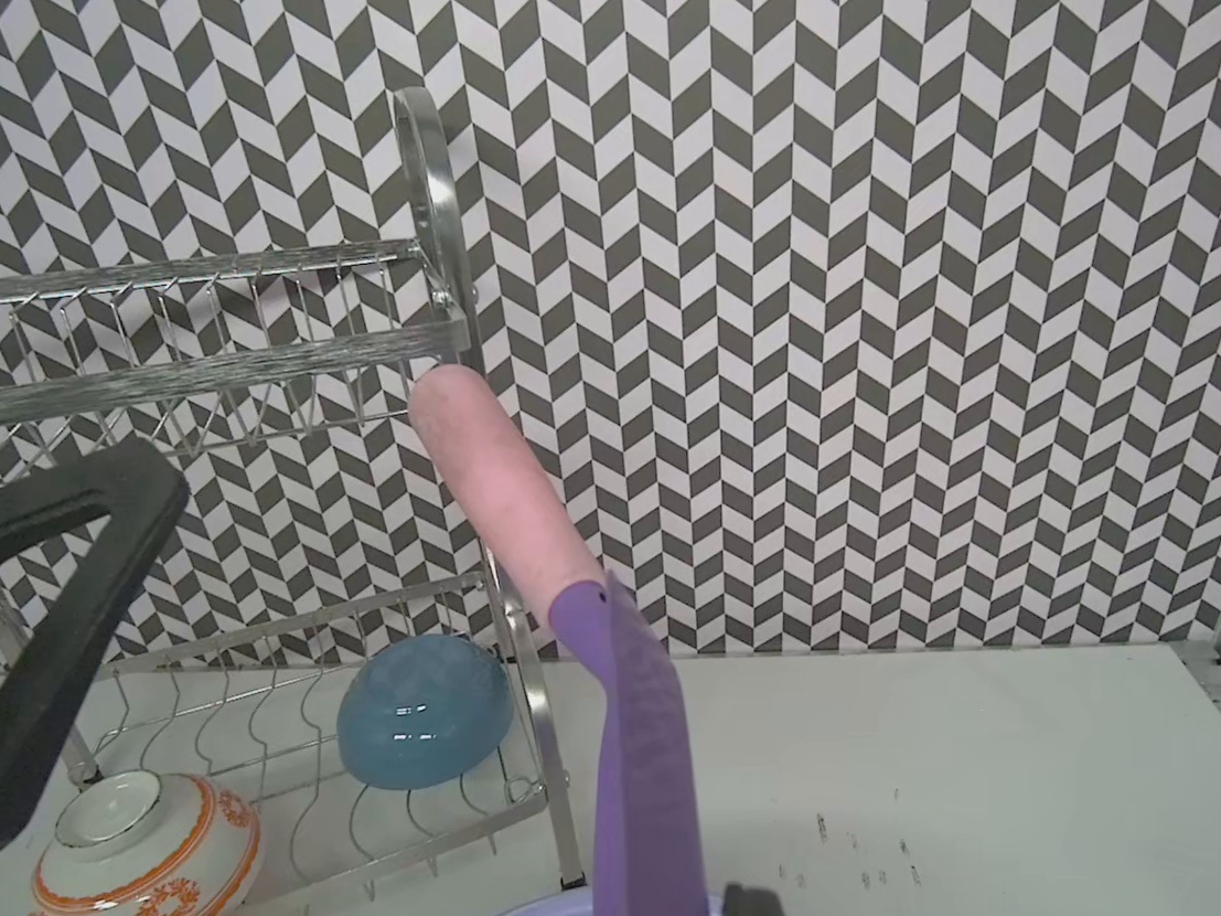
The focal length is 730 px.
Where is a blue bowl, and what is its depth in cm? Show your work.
Pixel: (422, 712)
Endpoints: (406, 639), (440, 784)
Apparent size = sqrt((440 - 406)**2 + (784 - 639)**2) = 149 px
Actual size ~ 9.5 cm
Distance = focal length * actual size / apparent size = 730 * 9.5 / 149 = 46.5 cm
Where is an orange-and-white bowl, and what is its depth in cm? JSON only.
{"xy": [147, 872], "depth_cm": 37.8}
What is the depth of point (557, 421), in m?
0.556
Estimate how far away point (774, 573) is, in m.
0.614
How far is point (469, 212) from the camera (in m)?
0.485
